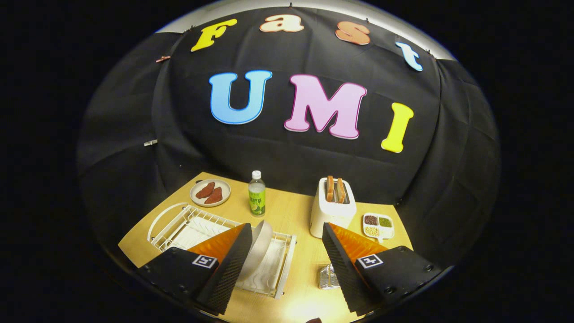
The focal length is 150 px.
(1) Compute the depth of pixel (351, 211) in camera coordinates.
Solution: I'd estimate 38.8cm.
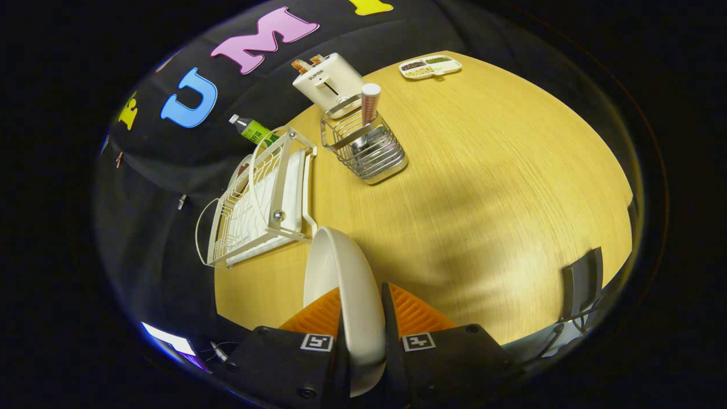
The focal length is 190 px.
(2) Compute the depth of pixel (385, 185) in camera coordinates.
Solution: I'd estimate 24.3cm.
